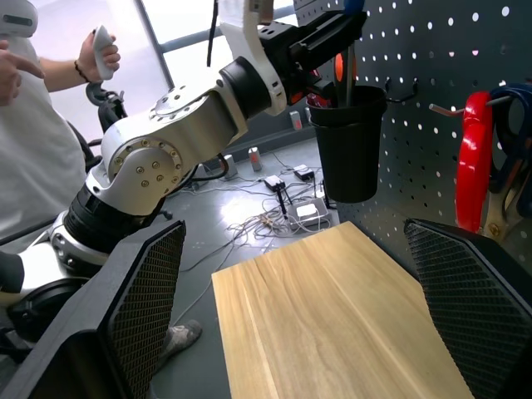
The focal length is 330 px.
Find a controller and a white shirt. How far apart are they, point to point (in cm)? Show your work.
Controller: pixel (102, 37), depth ≈ 81.9 cm
White shirt: pixel (41, 155), depth ≈ 77.1 cm
Difference across the image ≈ 32.9 cm
Depth difference = 81.9 - 77.1 = 4.8 cm
Straight-line distance = sqrt(difference across the image^2 + depth difference^2) = sqrt(32.9^2 + 4.8^2) = 33.2 cm
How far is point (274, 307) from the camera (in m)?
0.472
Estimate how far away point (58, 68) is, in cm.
84.4
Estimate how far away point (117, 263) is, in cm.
7.0
